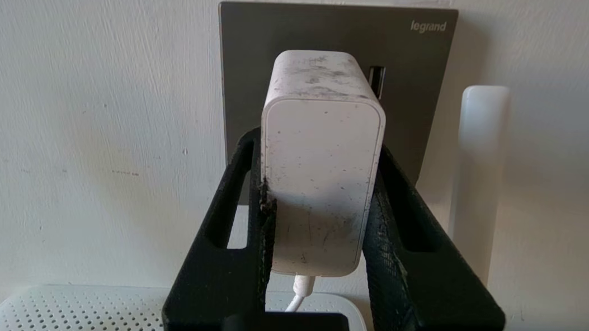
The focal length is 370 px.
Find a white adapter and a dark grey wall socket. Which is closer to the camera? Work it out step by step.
White adapter: at (324, 116), depth ~ 8.6 cm
Dark grey wall socket: at (396, 38), depth ~ 14.2 cm
Comparison: 8.6 < 14.2
Closer: white adapter
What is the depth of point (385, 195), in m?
0.093
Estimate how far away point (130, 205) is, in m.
0.184
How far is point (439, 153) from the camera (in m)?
0.176
